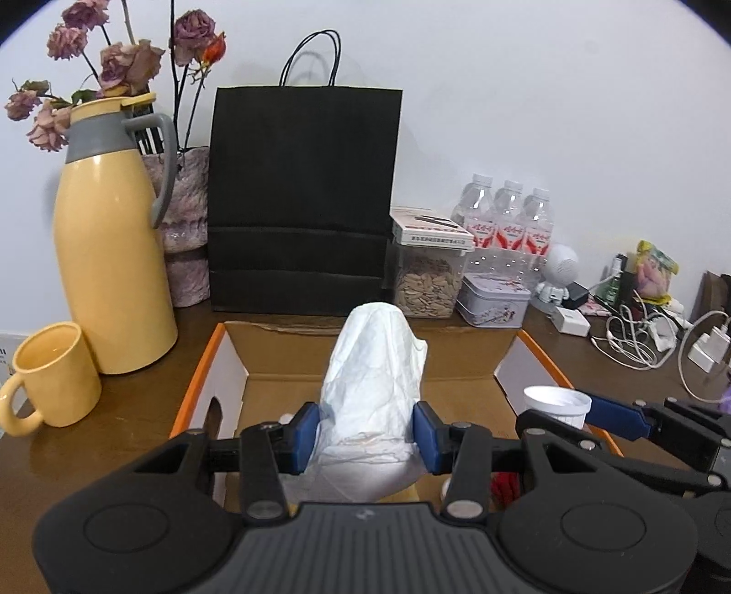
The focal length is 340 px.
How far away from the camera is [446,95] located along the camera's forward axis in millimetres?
451

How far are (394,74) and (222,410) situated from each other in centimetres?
53.2

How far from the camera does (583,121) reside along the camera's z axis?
1.539 feet

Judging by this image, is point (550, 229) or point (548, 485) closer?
point (548, 485)

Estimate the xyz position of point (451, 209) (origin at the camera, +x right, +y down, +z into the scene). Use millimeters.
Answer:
(148, -212, 557)

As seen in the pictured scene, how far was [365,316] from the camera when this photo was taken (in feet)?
0.577

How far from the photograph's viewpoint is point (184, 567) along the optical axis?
40 mm

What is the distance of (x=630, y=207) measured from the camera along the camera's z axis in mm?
562

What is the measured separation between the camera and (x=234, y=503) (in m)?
0.218

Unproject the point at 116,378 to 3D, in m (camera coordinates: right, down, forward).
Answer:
(-0.300, 0.058, 0.323)

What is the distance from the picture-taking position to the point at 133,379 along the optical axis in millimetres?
328

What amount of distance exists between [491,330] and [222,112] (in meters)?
0.439

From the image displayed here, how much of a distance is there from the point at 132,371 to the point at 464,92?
2.111ft

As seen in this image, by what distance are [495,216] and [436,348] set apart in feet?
1.023

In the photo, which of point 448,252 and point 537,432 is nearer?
point 537,432

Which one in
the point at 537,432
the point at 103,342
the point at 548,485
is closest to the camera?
the point at 548,485

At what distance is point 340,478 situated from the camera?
0.418 ft

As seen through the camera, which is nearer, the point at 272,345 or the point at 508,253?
the point at 272,345

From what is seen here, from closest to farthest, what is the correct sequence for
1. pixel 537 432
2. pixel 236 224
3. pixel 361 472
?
pixel 537 432 → pixel 361 472 → pixel 236 224

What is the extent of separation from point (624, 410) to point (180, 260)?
53.3cm

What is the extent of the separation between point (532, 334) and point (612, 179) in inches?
16.35

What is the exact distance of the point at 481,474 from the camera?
74mm

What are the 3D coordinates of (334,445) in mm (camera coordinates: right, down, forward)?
(-13, 46, 130)
